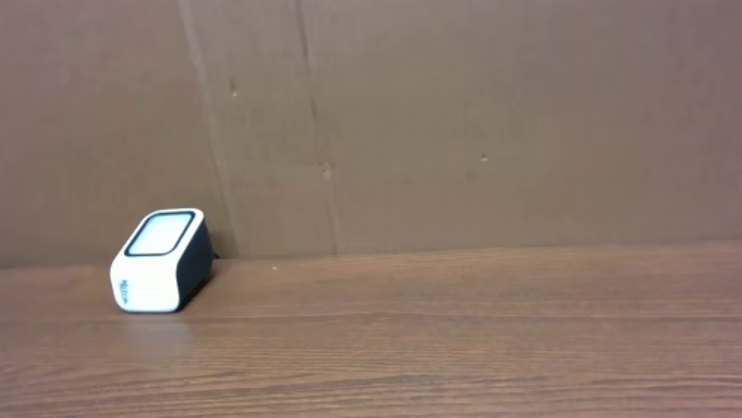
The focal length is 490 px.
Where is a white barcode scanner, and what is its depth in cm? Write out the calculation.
Location: (160, 268)
Opposite edges: (114, 260), (211, 260)
Span in pixels = 211 - 114 = 97 px
Actual span ≈ 11.5 cm
Depth = focal length × actual span / span in pixels = 490 × 11.5 / 97 = 58.1 cm
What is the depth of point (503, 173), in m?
0.576
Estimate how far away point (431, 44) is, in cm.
53.2
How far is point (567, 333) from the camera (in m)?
0.434
